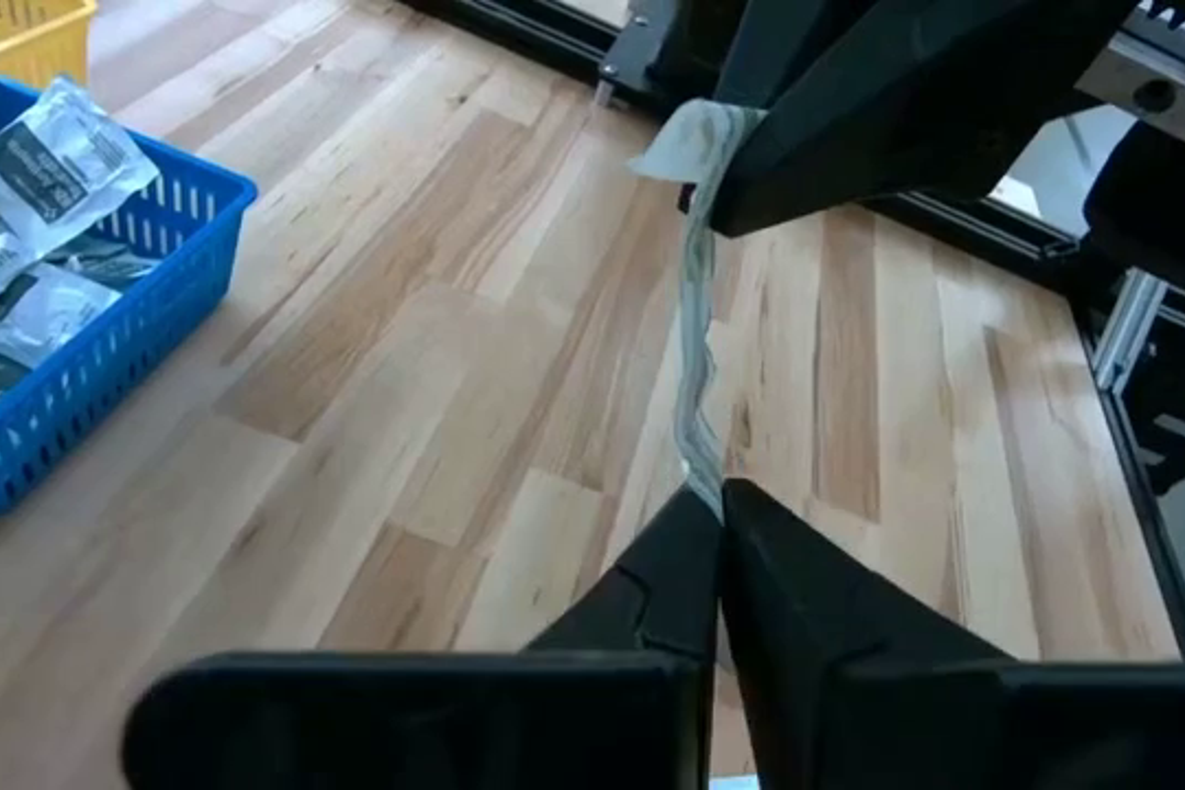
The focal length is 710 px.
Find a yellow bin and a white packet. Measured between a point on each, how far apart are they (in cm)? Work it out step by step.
Yellow bin: pixel (20, 55), depth ≈ 29.7 cm
White packet: pixel (60, 167), depth ≈ 27.2 cm
Offset across the image ≈ 6.6 cm
Depth offset = 29.7 - 27.2 = 2.5 cm
Distance = sqrt(offset across the image^2 + depth offset^2) = sqrt(6.6^2 + 2.5^2) = 7.1 cm
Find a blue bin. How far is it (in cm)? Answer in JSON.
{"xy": [205, 209], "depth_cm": 29.2}
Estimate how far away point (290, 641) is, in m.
0.242
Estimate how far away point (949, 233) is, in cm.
57.9
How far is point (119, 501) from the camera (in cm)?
25.1
